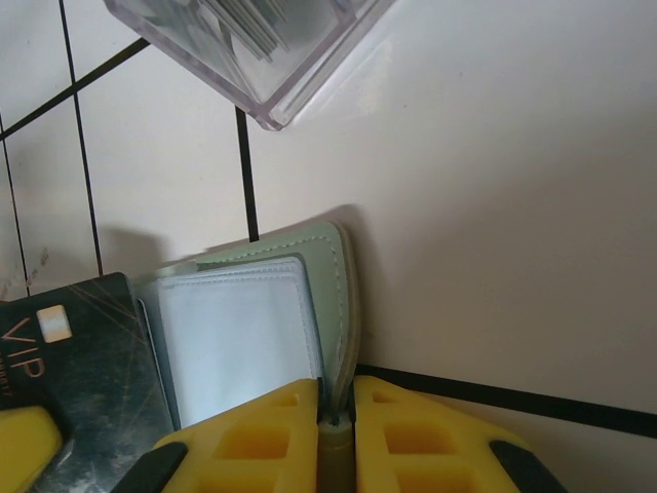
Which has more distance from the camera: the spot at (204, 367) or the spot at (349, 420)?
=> the spot at (204, 367)
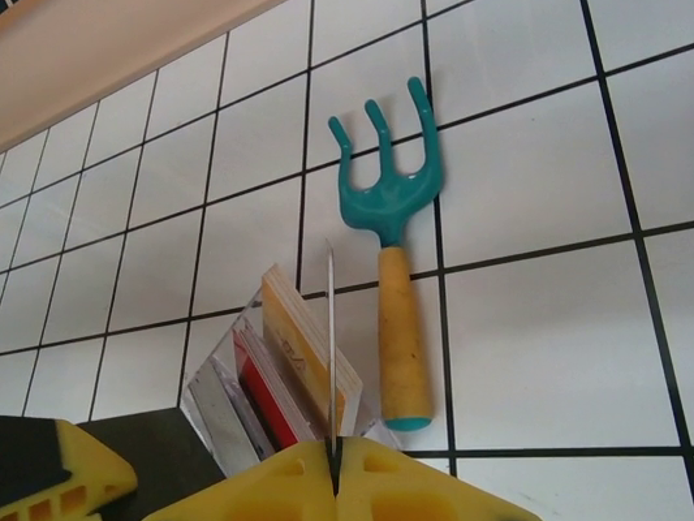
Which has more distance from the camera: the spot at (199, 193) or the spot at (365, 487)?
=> the spot at (199, 193)
